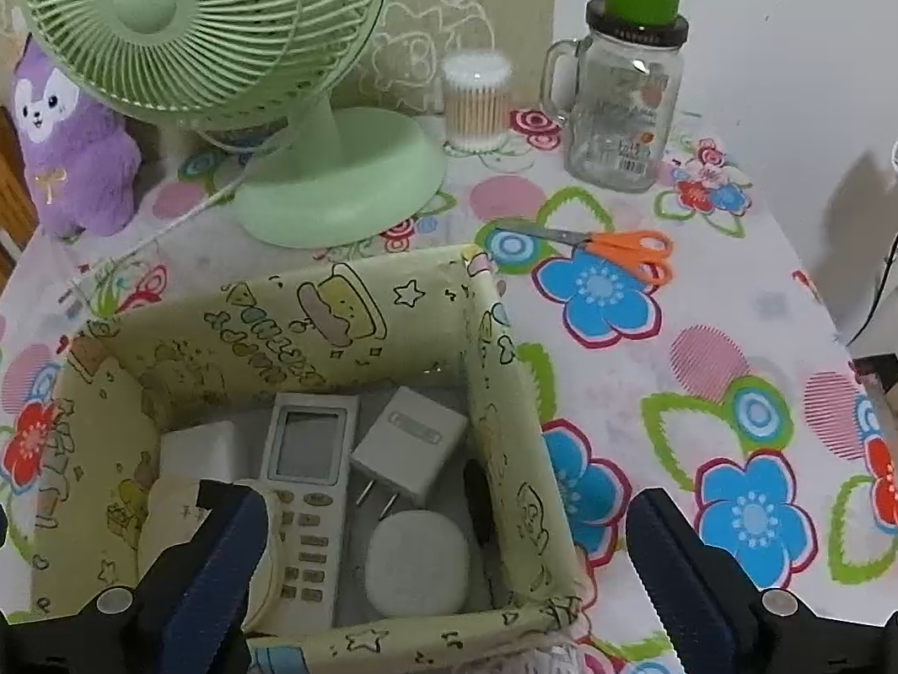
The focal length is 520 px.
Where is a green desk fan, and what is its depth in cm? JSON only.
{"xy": [207, 15], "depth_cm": 17.7}
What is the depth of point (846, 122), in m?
0.458
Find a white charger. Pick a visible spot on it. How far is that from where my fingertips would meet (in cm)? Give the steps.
Where the fingertips would meet: pixel (450, 498), depth: about 12.9 cm
White charger: pixel (405, 453), depth: about 23.2 cm
Forward = object depth - fingertip depth = 23.2 - 12.9 = 10.3 cm
Right of the fingertips: about -1.9 cm
Down from the fingertips: about 0.8 cm
Total distance = sqrt(forward^2 + right^2 + down^2) = sqrt(10.3^2 + (-1.9)^2 + 0.8^2) = 10.5 cm
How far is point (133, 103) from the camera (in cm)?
22.5
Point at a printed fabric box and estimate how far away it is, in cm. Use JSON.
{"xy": [400, 315], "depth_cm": 23.2}
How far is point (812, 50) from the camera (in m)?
0.385
